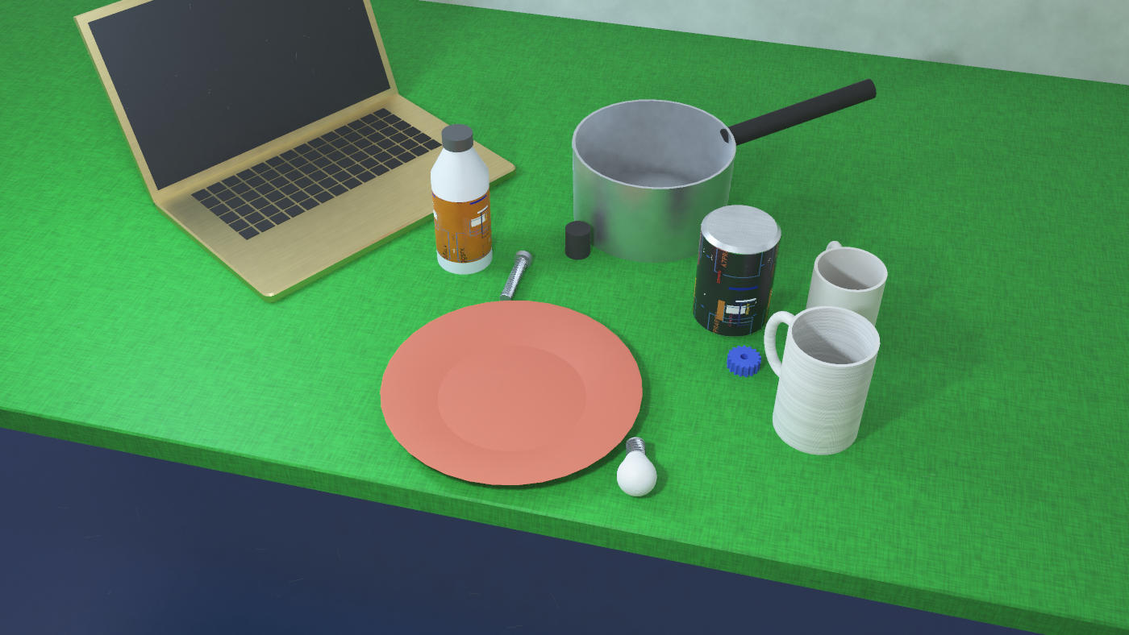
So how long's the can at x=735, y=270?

0.126 m

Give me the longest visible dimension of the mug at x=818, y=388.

0.128 m

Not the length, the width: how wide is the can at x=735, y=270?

0.072 m

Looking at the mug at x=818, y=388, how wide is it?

0.075 m

